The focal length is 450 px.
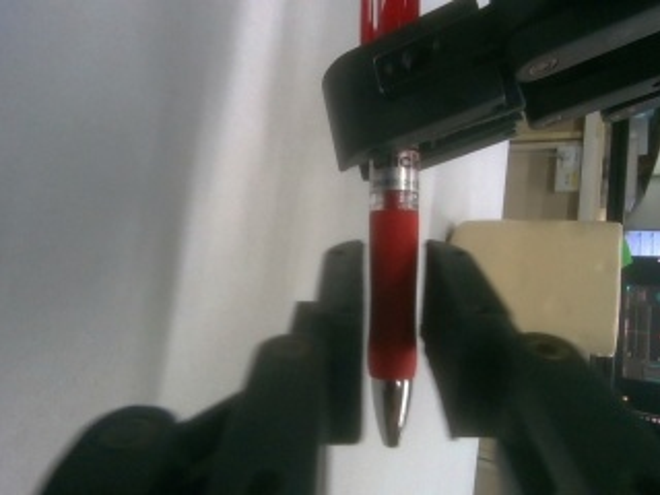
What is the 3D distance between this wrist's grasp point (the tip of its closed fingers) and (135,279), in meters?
0.063

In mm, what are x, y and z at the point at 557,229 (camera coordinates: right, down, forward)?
(145, -11, 276)

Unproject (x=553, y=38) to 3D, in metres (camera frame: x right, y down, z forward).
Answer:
(0.037, -0.035, 0.072)

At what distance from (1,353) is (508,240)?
27.3 centimetres

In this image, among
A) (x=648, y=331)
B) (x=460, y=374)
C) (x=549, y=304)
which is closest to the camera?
(x=460, y=374)

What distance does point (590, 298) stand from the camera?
258mm

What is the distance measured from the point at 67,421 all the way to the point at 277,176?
0.310 feet

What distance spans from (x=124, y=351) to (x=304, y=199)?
3.37 inches

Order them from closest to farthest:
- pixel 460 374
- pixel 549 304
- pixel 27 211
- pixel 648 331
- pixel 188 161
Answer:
pixel 460 374 → pixel 27 211 → pixel 188 161 → pixel 549 304 → pixel 648 331

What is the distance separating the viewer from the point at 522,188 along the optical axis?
1.580m

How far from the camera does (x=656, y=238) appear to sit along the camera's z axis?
11.027ft

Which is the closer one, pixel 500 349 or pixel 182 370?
pixel 500 349

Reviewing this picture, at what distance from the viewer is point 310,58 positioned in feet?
0.562

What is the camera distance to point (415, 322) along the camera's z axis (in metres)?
0.088

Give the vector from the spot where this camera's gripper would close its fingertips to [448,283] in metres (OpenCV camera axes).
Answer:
(0.006, 0.000, -0.034)

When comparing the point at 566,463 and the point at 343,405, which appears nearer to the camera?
the point at 566,463

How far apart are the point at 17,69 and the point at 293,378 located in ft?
0.267

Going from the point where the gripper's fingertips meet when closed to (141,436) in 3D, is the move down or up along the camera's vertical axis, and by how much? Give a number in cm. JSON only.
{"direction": "down", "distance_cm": 1.7}

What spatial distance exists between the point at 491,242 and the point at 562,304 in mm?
59

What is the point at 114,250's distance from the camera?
0.109 metres

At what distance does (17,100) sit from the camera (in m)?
0.090

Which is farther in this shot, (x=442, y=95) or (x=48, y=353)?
(x=48, y=353)

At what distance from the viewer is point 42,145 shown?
94mm

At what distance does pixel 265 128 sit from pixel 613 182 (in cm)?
115.7

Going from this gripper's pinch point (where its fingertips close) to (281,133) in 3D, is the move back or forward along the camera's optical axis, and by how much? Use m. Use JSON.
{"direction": "forward", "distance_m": 0.047}

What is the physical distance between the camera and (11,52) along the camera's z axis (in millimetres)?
88

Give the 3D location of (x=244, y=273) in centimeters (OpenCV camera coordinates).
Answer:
(-2.8, 0.8, 14.8)
